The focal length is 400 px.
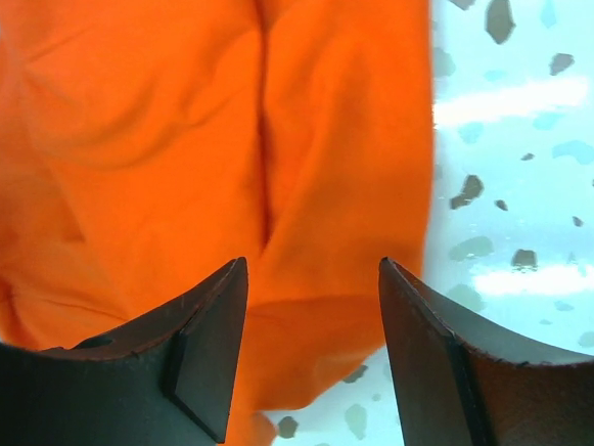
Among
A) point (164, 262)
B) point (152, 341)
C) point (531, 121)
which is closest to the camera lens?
point (152, 341)

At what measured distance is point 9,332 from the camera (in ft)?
0.951

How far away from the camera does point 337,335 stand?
0.688 feet

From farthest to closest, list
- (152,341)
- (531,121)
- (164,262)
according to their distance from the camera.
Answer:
(164,262) → (531,121) → (152,341)

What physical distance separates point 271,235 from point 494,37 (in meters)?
0.145

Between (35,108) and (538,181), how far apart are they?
10.70 inches

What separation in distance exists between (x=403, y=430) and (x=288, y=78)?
6.27 inches

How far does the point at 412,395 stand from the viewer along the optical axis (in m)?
0.098

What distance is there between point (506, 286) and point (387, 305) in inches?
3.92

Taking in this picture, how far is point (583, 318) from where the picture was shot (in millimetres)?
187

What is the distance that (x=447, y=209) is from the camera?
0.655 ft

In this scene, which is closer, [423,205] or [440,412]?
[440,412]

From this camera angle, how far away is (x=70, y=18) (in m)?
0.215

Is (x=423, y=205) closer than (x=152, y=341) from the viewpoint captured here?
No

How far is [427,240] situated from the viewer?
205mm

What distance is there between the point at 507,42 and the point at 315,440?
240 millimetres

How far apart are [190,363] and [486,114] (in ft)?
0.570

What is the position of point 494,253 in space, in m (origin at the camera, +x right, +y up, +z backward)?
(0.098, -0.015, -0.196)

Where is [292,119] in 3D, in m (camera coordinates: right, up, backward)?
(-0.002, 0.052, -0.200)

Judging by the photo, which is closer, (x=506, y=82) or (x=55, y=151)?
(x=506, y=82)

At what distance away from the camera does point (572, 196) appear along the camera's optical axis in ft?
0.595

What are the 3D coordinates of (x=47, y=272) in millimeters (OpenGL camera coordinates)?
(-172, -34, -283)

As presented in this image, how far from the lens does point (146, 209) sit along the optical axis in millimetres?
235
